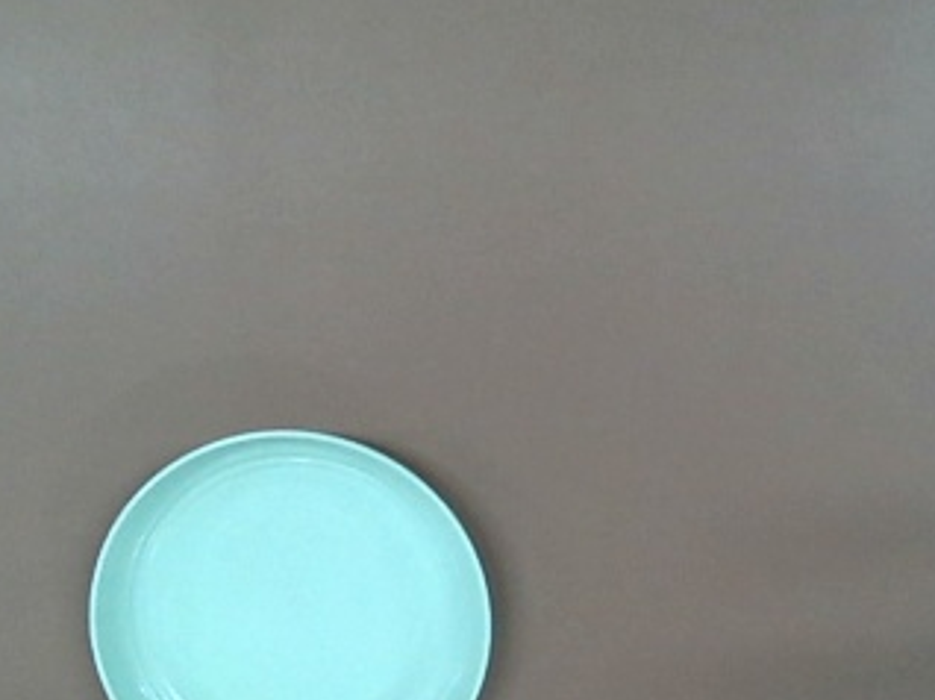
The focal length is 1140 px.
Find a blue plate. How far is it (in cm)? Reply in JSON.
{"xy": [292, 607], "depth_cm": 58.3}
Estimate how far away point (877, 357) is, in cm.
56.1
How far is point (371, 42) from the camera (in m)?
0.530
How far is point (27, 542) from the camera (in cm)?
58.2
